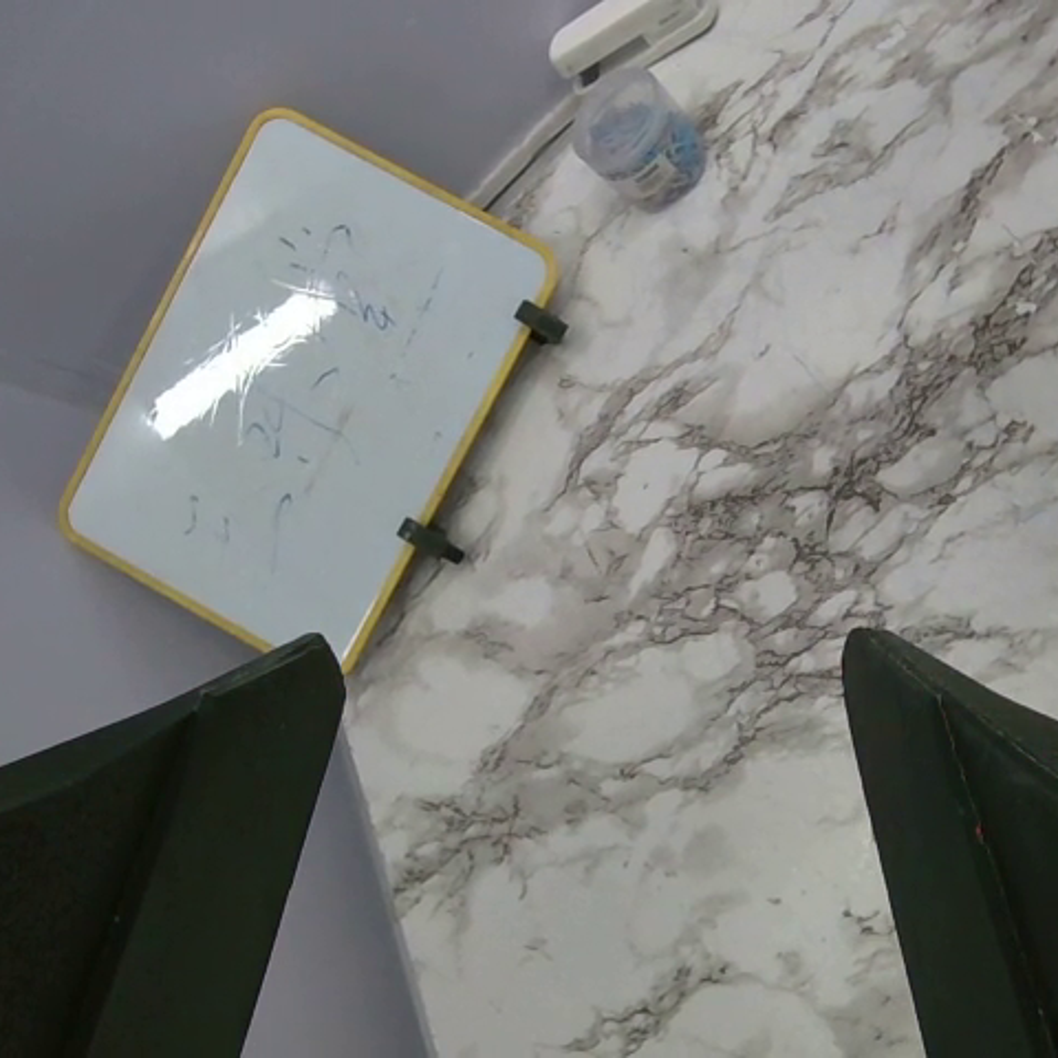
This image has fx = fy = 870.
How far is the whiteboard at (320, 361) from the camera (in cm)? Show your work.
True size ≈ 29.7 cm
Edges: (190, 608), (417, 179)
Size in pixels = √((417 − 190)² + (608 − 179)²) = 485 px
Distance = focal length × true size / size in pixels = 870 × 29.7 / 485 = 53.3 cm
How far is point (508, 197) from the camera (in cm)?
59.5
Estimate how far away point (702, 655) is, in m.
0.432
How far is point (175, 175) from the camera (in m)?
0.529
